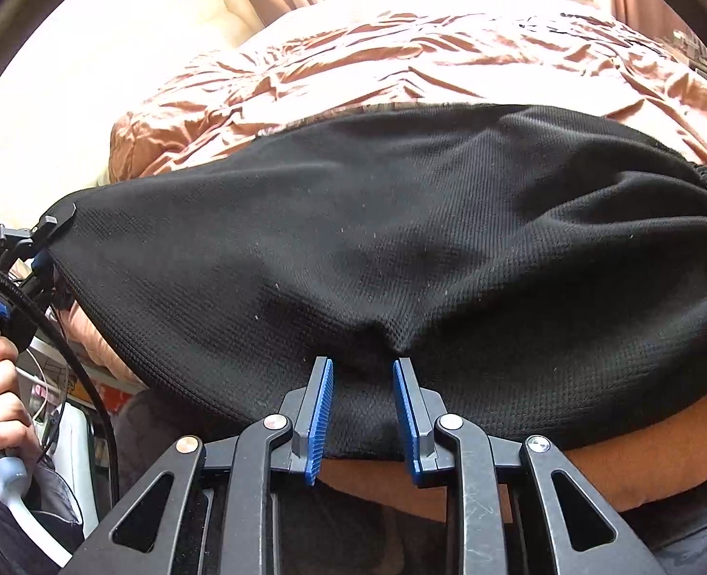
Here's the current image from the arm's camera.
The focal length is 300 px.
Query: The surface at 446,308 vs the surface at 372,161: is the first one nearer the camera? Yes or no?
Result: yes
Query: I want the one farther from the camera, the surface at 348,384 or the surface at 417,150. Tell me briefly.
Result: The farther one is the surface at 417,150.
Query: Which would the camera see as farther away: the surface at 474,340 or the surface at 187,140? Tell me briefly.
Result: The surface at 187,140, it's more distant.
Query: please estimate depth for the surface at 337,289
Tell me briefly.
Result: Estimated at 14.5 cm.
